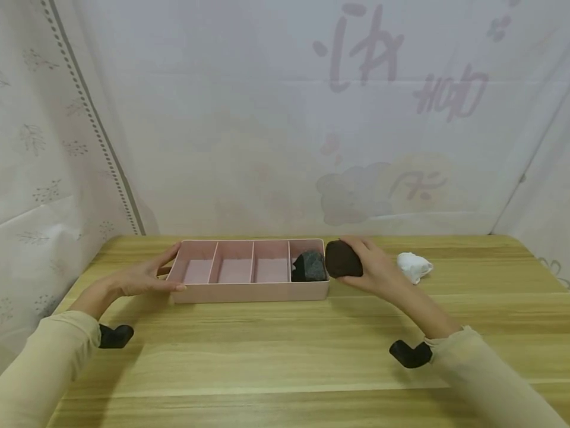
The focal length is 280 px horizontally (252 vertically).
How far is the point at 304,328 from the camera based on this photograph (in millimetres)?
492

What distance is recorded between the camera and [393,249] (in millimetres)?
646

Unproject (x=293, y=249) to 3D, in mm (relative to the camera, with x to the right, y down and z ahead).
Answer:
(19, 83, 575)

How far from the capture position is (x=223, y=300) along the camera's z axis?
52.9 cm

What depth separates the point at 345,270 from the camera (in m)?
0.432

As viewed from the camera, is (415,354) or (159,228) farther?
(159,228)

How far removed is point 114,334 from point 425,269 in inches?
21.78

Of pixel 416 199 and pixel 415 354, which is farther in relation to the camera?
pixel 416 199

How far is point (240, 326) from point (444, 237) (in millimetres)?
544

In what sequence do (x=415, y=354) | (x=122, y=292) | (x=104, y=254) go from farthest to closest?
(x=104, y=254) > (x=122, y=292) > (x=415, y=354)

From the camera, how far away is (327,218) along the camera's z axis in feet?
2.045

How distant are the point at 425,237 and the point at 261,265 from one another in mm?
417

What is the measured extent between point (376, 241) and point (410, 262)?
0.441 ft

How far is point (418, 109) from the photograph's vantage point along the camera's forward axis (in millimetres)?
490

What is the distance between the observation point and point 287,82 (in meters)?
0.424

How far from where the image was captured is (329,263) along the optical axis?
17.74 inches

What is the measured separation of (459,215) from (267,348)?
554mm

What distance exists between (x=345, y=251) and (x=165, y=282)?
299 mm

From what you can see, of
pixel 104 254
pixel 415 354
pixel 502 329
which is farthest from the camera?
pixel 104 254

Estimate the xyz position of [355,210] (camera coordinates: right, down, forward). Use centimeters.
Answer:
(16.0, -0.7, 61.9)

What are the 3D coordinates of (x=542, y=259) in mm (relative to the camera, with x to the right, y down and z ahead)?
(589, 115, 611)

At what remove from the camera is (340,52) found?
1.349ft

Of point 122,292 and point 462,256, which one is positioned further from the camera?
point 462,256
